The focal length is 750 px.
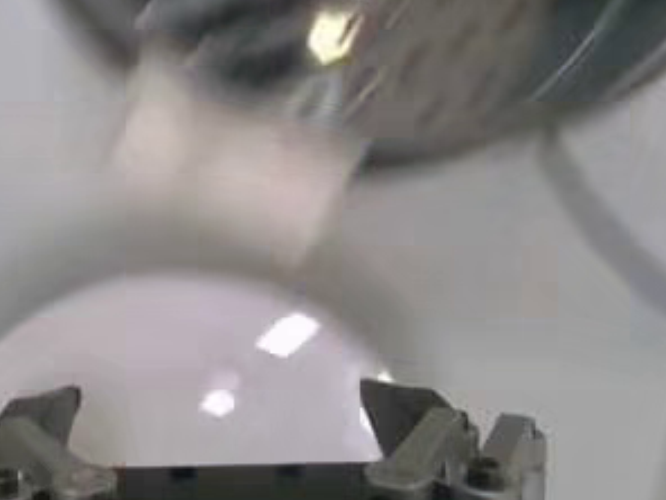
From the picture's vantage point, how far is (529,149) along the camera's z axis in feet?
1.665

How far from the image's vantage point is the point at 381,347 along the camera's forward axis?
479mm

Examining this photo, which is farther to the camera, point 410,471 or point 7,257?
point 7,257

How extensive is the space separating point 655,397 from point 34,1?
47.1cm

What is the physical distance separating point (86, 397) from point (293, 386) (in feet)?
0.403

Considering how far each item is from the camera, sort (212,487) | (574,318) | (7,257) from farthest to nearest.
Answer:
(574,318) → (7,257) → (212,487)

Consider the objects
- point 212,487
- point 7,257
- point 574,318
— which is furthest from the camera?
point 574,318

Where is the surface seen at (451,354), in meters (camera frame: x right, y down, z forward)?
(0.072, 0.066, 0.492)

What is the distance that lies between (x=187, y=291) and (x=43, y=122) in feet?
0.433

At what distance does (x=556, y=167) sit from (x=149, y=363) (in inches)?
11.40

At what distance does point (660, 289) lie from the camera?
534 mm

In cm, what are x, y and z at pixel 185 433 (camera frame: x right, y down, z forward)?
(-8.8, 10.8, 43.5)

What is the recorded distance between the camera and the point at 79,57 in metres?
0.426

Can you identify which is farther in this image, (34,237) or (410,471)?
(34,237)

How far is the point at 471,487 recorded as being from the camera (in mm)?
161

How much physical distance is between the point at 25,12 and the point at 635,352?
17.49 inches

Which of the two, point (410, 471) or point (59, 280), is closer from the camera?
point (410, 471)

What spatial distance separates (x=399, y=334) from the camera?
0.483 meters

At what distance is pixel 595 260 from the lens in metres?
0.521

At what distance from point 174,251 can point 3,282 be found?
0.103 m

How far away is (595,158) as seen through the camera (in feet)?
1.707

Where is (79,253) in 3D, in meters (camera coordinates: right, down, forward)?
(-0.151, 0.002, 0.427)

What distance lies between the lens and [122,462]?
42.5 cm
